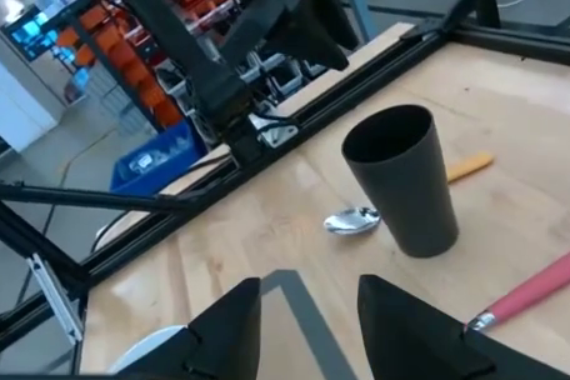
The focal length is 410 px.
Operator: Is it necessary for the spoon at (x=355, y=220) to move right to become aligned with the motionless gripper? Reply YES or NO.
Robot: NO
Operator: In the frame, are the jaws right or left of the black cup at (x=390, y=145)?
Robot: left
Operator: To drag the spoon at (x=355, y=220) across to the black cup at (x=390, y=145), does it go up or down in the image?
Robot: up
